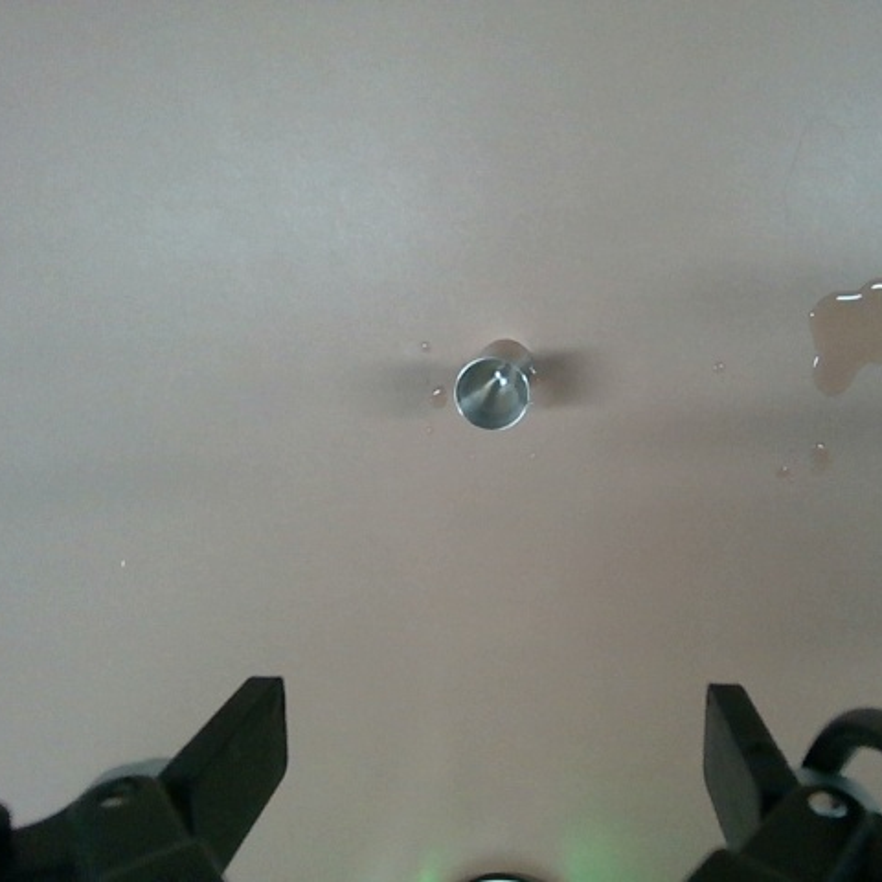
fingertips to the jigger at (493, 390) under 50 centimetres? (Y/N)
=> Y
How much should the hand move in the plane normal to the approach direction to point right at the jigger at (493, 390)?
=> left by 2.1 centimetres; up by 7.3 centimetres
